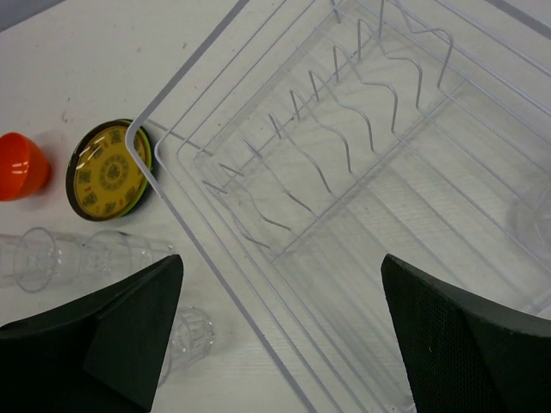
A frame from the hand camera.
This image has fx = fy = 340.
Find the left/right offset of the dish rack at pixel (x=372, y=128) relative to the tips of the gripper. Give it in centimeters. No need to be exact. 10cm to the right
What is the remaining forward travel for the fingers to reach the dish rack at pixel (x=372, y=128) (centimeters)? No need to be exact. 23cm
